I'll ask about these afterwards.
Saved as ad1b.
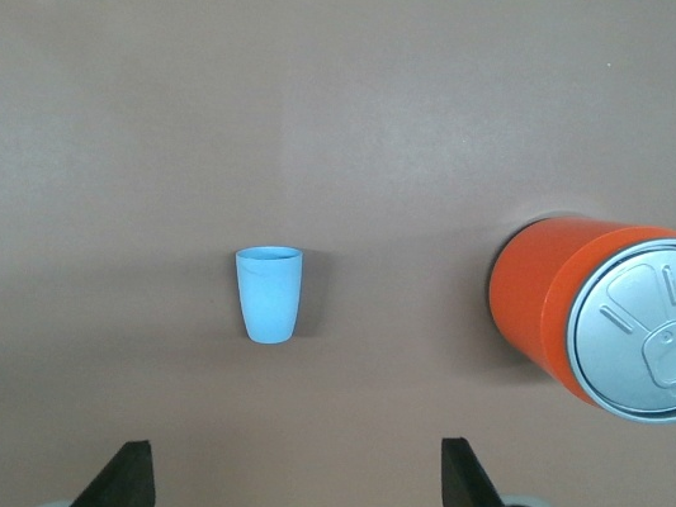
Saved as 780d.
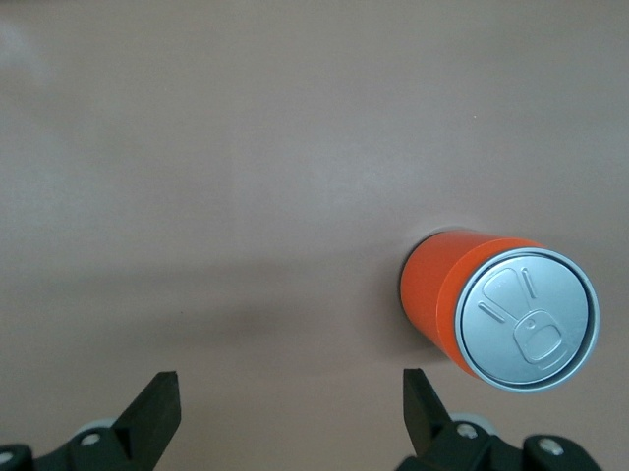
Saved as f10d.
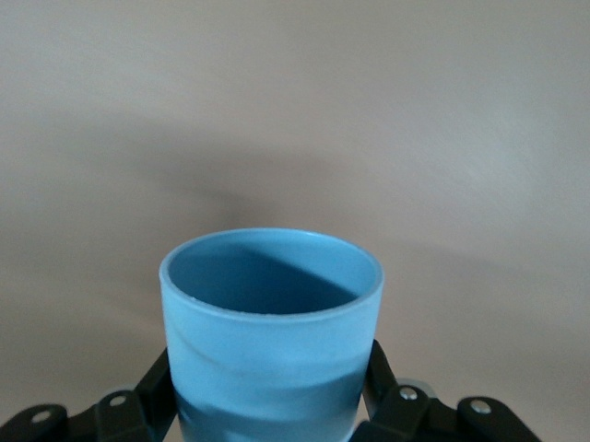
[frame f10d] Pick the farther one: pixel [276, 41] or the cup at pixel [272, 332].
Pixel [276, 41]
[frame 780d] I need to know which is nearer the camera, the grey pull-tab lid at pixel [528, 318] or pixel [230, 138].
The grey pull-tab lid at pixel [528, 318]
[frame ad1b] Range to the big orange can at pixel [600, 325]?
16.5in
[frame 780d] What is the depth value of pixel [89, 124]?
22.5in
